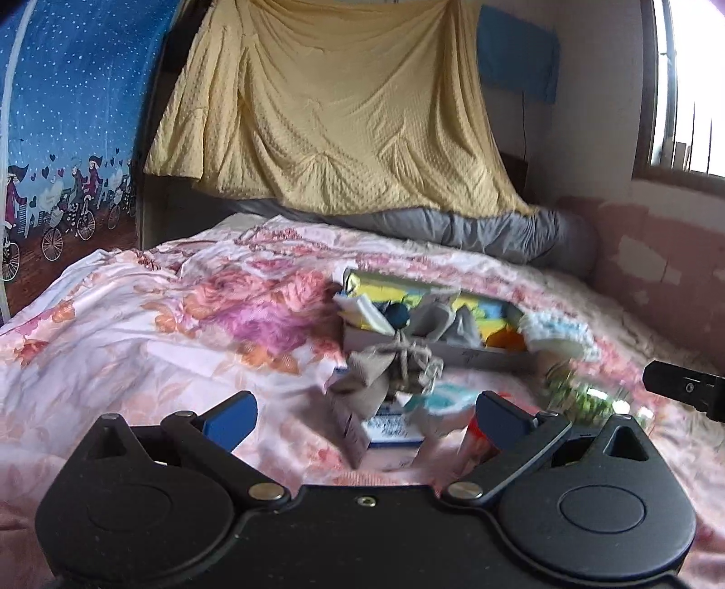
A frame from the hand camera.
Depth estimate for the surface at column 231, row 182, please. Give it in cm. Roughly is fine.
It's roughly 115 cm from the lens.
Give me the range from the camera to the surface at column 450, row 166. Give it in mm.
The camera is 1256 mm from the surface at column 450, row 166.
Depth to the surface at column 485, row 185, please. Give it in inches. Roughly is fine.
I'd say 48 in.
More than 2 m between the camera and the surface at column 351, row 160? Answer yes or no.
no
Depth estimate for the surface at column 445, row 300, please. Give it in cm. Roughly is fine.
The surface at column 445, row 300 sits about 46 cm away.
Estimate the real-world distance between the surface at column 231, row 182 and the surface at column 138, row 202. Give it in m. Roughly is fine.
My estimate is 0.44 m.
